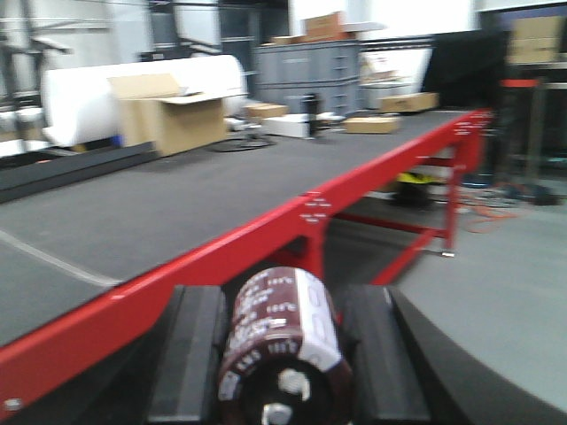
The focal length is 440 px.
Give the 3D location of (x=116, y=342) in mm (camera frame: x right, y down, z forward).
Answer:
(-277, 240, 732)

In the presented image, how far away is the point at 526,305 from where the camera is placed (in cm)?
258.4

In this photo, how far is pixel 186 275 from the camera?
0.817 m

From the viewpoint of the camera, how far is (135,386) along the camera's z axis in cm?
8.3

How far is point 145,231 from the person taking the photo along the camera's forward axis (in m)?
0.908

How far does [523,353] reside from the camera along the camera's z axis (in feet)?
7.192

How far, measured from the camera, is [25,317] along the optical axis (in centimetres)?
62.6

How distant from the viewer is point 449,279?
288.1 centimetres

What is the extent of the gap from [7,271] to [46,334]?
25.4 cm

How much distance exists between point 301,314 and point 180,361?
0.094 feet

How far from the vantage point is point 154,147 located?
1565 millimetres

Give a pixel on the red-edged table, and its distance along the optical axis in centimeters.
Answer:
(221, 248), 91.1 centimeters

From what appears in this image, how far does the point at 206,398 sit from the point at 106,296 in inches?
28.01

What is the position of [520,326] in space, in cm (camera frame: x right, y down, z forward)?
(129.6, 69.7, 239.3)

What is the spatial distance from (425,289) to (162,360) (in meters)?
2.900

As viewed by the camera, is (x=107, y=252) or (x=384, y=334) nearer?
(x=384, y=334)

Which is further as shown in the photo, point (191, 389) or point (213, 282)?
point (213, 282)

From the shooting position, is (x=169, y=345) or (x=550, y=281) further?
(x=550, y=281)

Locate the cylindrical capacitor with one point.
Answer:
(279,341)
